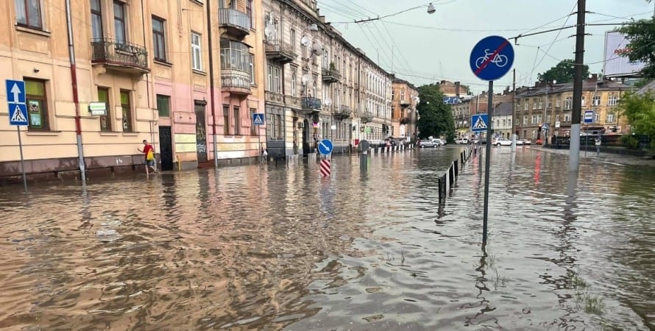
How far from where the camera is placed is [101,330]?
345cm

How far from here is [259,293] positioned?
425cm

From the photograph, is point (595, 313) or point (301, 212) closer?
point (595, 313)

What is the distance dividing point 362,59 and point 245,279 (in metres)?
56.6

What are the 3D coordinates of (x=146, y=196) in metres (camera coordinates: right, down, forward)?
(-5.30, 0.91, 11.44)

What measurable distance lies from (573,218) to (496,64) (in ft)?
13.9

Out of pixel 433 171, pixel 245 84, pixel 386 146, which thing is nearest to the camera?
pixel 433 171

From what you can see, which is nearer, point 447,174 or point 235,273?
point 235,273

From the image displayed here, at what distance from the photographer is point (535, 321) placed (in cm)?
357

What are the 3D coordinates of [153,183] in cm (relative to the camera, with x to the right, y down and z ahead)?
(-666, 69, 1497)

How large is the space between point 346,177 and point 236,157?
12.4 meters

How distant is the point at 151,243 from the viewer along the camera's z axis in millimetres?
6250

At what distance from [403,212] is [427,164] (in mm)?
18012

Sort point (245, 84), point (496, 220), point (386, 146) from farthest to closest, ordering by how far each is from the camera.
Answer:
1. point (386, 146)
2. point (245, 84)
3. point (496, 220)

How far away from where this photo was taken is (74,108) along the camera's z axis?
1614 centimetres

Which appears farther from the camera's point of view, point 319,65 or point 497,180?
point 319,65

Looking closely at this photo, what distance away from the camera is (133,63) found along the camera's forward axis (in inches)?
707

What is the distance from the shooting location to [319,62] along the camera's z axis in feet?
137

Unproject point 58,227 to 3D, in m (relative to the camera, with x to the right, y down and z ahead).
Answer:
(-5.05, 1.17, 7.35)

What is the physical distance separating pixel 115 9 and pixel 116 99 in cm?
436

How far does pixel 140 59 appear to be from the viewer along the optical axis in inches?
739

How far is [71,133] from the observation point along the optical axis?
1606cm

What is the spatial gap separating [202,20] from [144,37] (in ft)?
17.3
